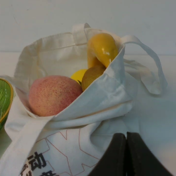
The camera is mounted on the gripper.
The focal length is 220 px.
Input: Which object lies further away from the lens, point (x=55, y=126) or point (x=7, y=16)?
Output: Point (x=7, y=16)
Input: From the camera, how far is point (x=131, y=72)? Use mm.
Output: Approximately 486 millimetres
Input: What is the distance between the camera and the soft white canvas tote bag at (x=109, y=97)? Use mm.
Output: Approximately 259 millimetres
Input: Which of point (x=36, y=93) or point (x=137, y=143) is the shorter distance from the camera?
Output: Point (x=137, y=143)
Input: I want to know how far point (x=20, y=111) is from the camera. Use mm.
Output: Approximately 294 millimetres
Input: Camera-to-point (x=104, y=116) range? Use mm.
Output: Approximately 270 millimetres
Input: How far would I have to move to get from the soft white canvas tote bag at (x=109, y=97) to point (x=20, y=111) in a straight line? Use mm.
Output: Approximately 116 millimetres
